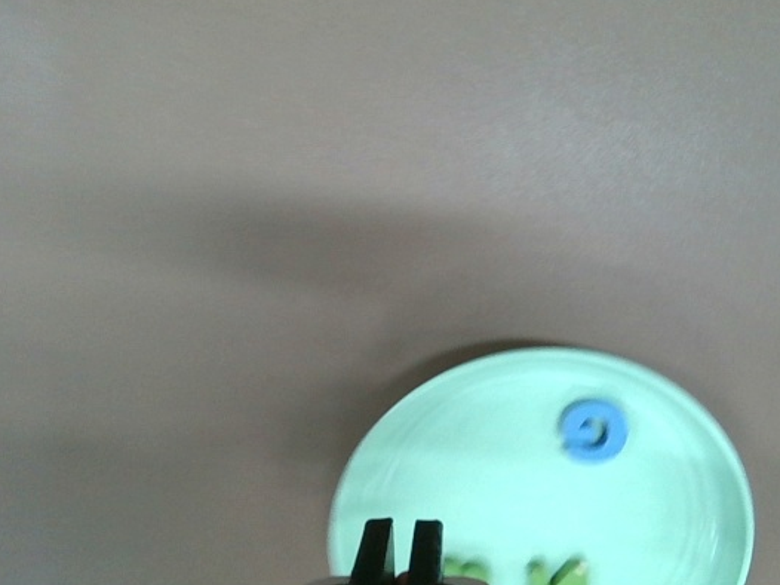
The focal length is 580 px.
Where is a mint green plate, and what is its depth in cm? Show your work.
Pixel: (469, 455)
Edge pixels: (366, 436), (751, 539)
Span in pixels = √((751 − 366)² + (539 − 436)²) = 399 px
Real span ≈ 18.7 cm
Distance from the camera = focal length × real span ÷ span in pixels = 580 × 18.7 ÷ 399 = 27.2 cm
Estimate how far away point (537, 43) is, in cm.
23.9
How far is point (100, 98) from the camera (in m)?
0.252
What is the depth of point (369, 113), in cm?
24.9
